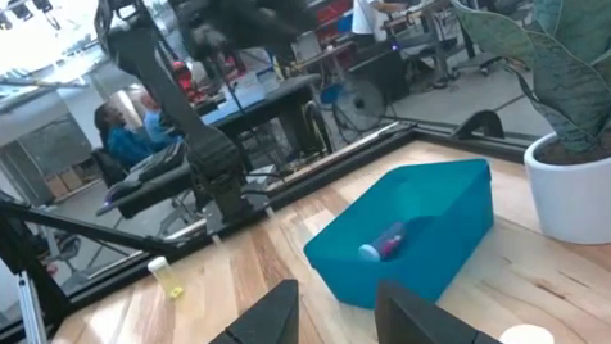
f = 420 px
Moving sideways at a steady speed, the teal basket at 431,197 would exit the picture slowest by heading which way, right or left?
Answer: left
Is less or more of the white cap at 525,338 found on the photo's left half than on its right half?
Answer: less
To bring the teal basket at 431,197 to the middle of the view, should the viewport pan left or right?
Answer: right
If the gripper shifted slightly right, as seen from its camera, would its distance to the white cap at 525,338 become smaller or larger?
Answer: smaller
